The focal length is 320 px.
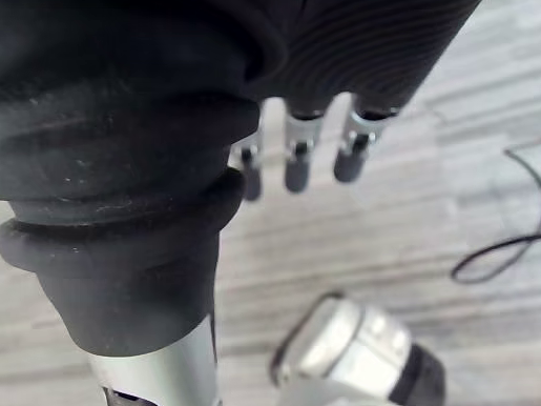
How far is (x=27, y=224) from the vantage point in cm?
6.3

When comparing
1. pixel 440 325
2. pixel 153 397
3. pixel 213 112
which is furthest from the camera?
pixel 440 325

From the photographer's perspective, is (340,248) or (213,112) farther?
(340,248)

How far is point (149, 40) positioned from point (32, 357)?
874 millimetres

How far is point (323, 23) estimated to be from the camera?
7.4 cm

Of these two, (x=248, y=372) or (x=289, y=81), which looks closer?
(x=289, y=81)

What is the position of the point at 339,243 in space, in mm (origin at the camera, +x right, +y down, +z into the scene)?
(118, 70, 550)

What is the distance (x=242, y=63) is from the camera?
0.223 ft

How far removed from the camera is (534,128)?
0.516 m

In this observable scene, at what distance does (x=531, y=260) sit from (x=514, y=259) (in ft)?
0.065

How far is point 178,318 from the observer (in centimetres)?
7.6

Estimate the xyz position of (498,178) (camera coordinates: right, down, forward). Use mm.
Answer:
(350, -38, 509)

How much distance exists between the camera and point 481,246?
48.8 centimetres

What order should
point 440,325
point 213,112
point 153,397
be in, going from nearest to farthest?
point 213,112 → point 153,397 → point 440,325

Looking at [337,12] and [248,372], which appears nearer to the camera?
[337,12]

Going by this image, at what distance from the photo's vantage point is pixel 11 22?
41 mm

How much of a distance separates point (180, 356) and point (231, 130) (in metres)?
0.059

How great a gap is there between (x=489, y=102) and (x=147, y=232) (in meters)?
0.644

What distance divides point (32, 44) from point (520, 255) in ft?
1.922

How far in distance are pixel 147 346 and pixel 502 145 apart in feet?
1.998

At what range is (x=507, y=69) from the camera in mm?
550

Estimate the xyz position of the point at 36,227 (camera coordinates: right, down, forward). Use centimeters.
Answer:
(-4.7, 0.5, 6.2)

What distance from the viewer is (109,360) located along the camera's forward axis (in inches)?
2.94
